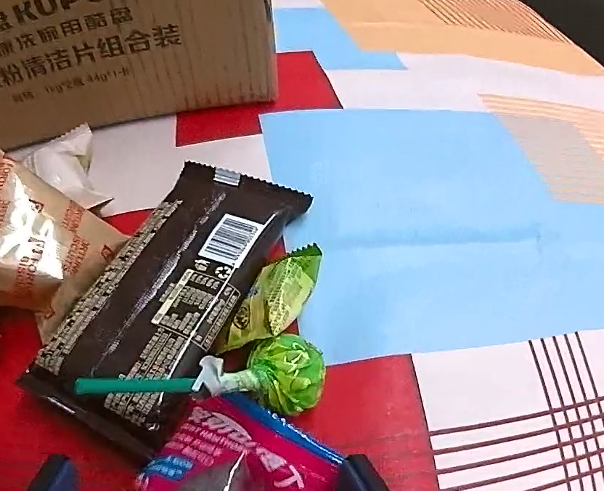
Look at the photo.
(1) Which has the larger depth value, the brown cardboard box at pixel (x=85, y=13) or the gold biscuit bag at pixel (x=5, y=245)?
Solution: the brown cardboard box
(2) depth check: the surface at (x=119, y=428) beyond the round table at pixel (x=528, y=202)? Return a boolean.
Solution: false
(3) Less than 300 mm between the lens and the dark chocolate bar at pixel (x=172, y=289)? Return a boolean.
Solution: true
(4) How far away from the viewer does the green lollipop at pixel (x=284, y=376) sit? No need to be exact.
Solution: 126 mm
